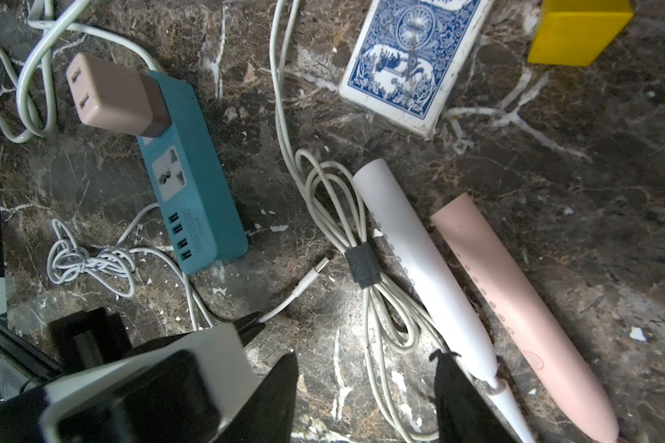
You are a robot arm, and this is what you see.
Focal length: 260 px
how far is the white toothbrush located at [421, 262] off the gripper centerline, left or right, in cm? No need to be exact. 3 cm right to line up with the white toothbrush located at [421, 262].
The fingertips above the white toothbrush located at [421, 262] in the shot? No.
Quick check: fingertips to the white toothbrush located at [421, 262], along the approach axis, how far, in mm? Estimated 64 mm.
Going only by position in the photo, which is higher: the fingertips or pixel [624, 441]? In the photo, the fingertips appear higher than pixel [624, 441].
